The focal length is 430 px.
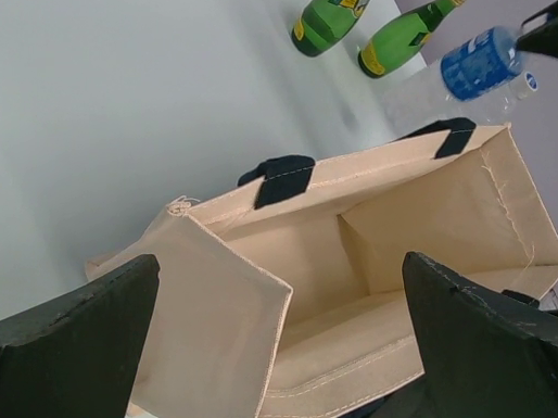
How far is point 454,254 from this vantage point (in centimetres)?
43.9

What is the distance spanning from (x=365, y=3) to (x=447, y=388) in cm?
56.2

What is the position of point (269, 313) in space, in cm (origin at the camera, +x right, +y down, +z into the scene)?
(-0.5, 5.4, 21.9)

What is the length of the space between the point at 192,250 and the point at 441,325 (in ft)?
0.472

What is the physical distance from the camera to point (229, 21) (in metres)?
0.586

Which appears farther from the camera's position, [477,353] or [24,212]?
[24,212]

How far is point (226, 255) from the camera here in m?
0.214

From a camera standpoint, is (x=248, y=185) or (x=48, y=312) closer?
(x=48, y=312)

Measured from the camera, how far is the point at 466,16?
790 millimetres

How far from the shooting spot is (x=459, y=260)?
0.436 m

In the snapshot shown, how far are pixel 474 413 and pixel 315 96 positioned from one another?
22.84 inches

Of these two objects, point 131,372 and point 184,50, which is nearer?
point 131,372

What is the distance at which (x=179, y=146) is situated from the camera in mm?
492

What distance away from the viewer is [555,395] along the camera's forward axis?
2.58 inches

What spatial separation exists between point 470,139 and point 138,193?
331 mm

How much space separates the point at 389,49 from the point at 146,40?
368 millimetres

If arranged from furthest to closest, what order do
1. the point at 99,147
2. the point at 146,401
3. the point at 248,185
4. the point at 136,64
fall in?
the point at 136,64
the point at 99,147
the point at 146,401
the point at 248,185

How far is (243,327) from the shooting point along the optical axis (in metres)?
0.231

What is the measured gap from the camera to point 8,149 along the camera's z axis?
39.6 cm

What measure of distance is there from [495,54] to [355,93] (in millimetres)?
250

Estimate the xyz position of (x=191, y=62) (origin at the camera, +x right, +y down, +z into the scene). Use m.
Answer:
(-0.110, -0.184, 0.533)

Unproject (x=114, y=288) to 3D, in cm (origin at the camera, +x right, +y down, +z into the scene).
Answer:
(-4.4, 2.1, 11.2)

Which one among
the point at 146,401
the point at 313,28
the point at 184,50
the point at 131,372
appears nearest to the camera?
the point at 131,372
